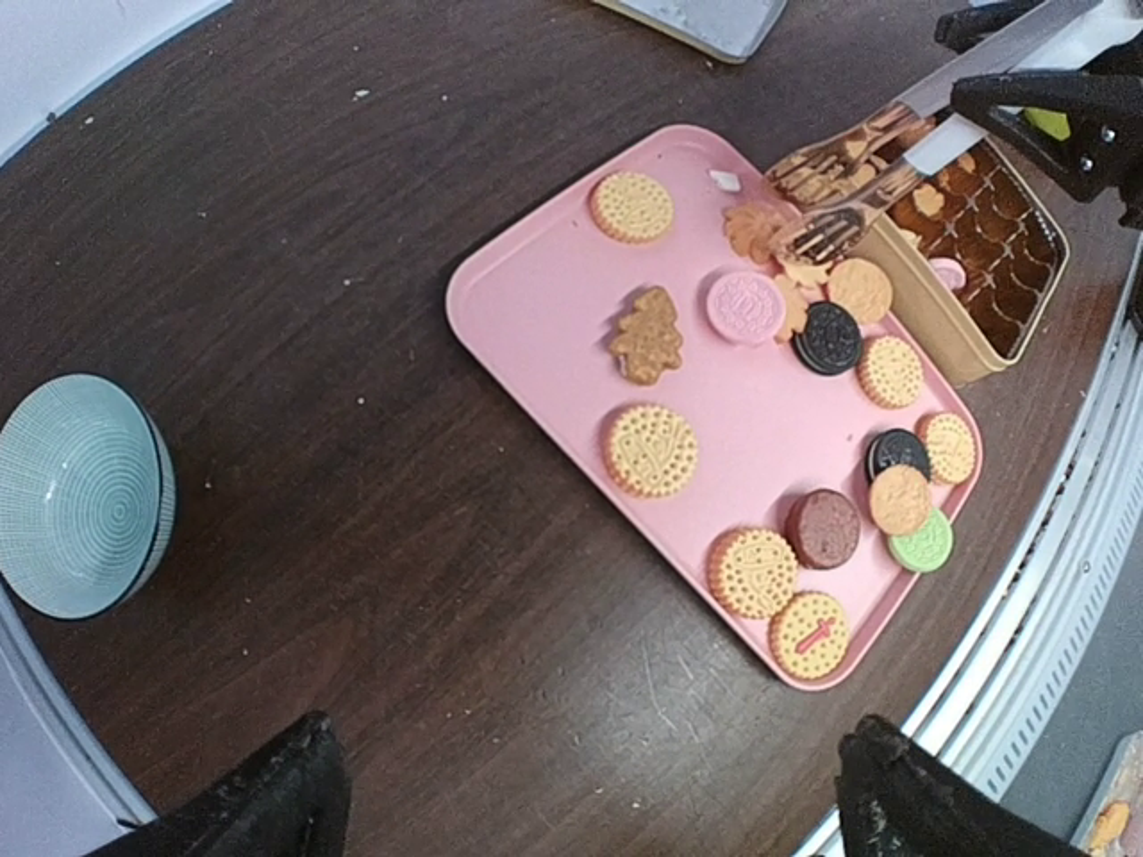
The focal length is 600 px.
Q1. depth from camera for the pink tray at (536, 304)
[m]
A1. 0.314 m.

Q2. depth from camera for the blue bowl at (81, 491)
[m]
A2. 0.225 m.

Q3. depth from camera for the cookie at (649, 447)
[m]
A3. 0.301 m.

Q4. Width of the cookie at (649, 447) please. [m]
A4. 0.049 m.

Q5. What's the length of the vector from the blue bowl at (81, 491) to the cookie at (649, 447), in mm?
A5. 292 mm.

